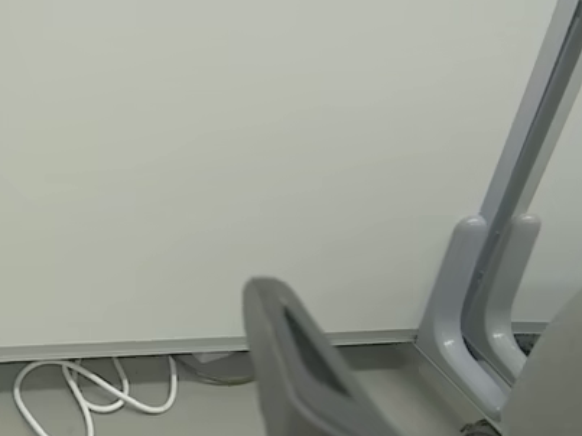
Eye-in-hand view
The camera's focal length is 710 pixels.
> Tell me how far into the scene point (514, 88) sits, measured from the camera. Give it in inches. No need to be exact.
32 in
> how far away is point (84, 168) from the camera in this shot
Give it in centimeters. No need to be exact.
66 cm
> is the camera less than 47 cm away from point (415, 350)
no
